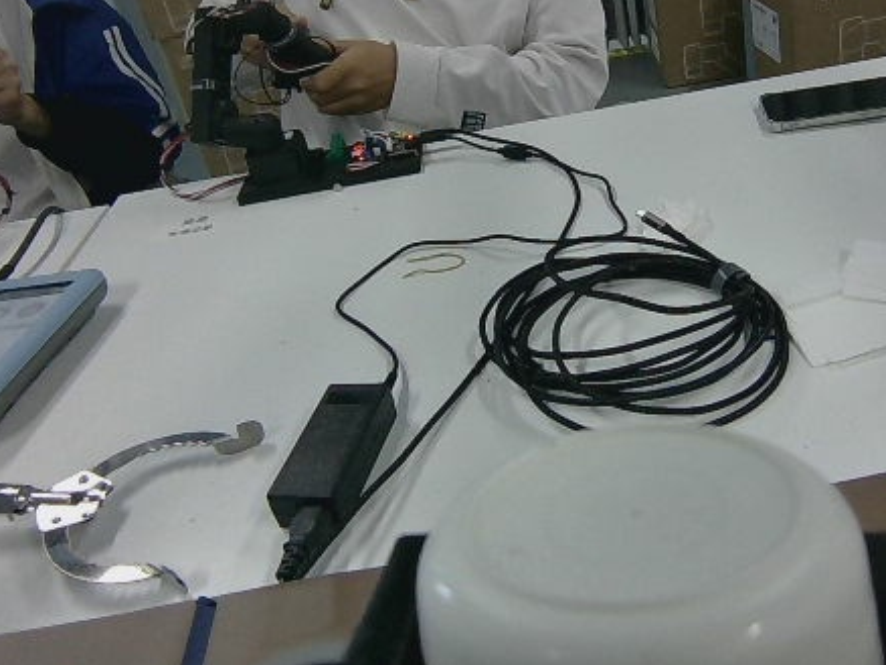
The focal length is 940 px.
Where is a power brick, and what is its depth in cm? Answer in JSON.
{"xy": [328, 449], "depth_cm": 60.0}
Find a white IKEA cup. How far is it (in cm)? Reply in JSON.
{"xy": [650, 581], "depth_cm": 10.9}
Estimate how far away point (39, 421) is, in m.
0.723
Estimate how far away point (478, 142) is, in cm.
104.5
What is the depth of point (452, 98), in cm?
121.8
